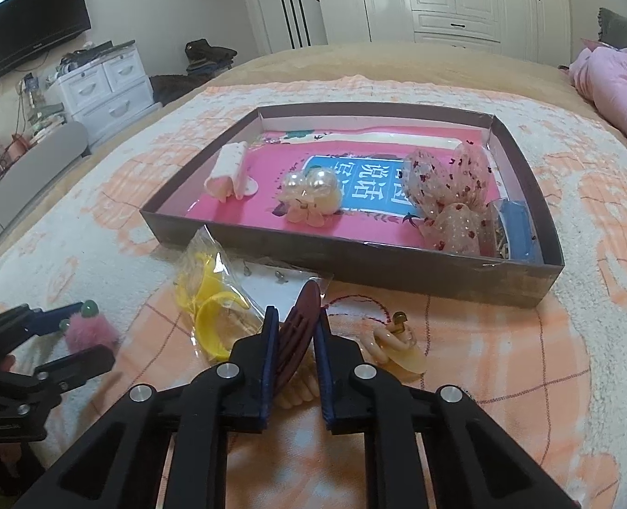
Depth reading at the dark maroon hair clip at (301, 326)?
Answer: 11.2 centimetres
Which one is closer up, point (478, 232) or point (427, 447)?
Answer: point (427, 447)
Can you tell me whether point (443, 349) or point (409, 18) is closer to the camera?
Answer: point (443, 349)
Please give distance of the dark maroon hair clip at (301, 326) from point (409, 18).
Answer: 266.7 centimetres
